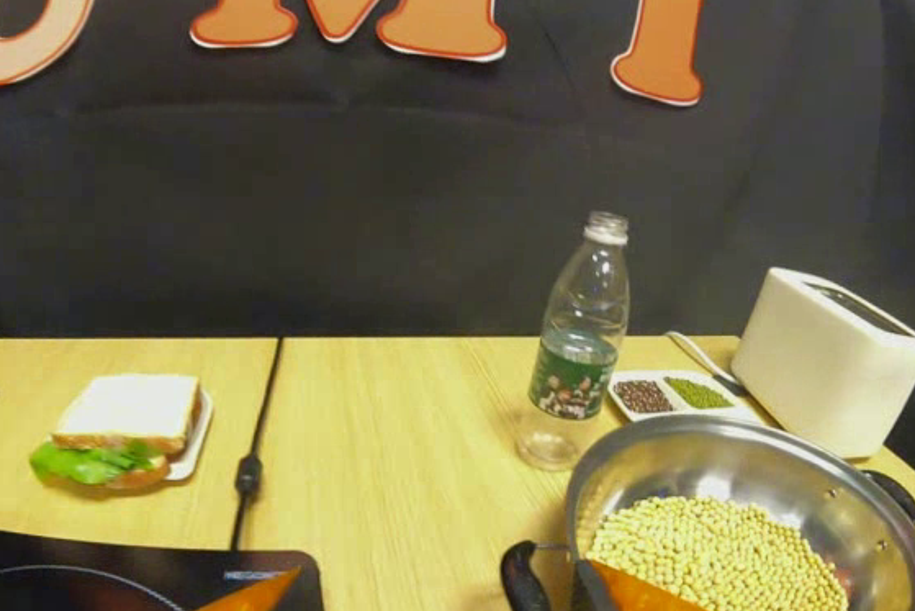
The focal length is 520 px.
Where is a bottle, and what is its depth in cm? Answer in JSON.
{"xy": [591, 294], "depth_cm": 35.7}
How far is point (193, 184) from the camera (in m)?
0.490
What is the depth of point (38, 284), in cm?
49.2
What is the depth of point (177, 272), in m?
0.536
